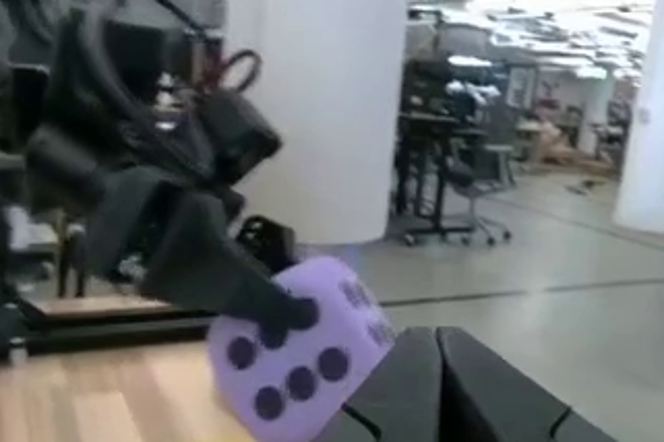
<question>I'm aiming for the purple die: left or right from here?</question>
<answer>left</answer>
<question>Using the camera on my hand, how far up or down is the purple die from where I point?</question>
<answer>down: 131 mm</answer>
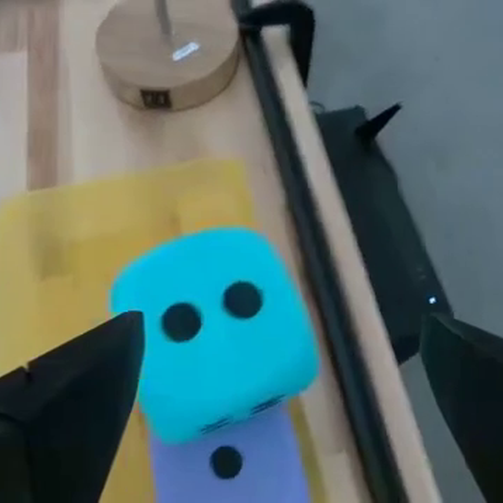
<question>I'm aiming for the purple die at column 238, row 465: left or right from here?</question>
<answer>left</answer>
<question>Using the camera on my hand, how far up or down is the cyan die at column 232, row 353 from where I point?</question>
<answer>down: 50 mm</answer>
